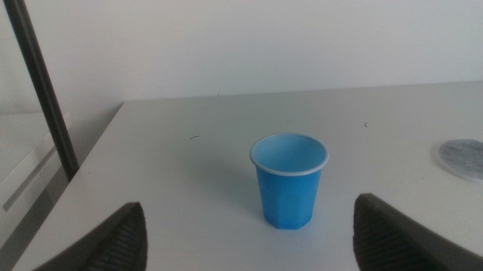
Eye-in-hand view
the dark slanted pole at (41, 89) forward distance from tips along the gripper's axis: 29.9 centimetres
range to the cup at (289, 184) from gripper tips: 18.6 centimetres
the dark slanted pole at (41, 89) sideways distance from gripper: left by 24.0 centimetres
